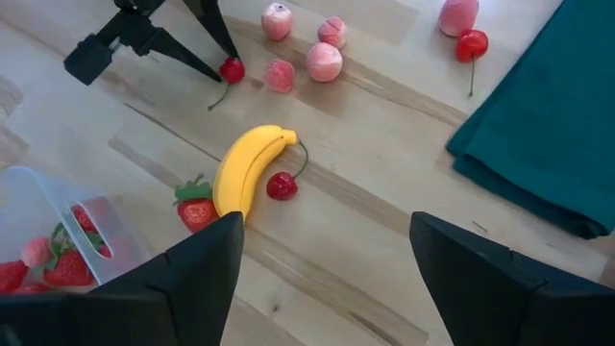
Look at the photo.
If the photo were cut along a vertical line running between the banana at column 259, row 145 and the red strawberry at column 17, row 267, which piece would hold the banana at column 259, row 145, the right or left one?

right

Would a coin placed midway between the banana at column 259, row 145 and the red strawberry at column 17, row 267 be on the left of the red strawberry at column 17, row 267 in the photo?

no

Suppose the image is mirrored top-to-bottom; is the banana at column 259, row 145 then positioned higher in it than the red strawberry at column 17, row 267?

no

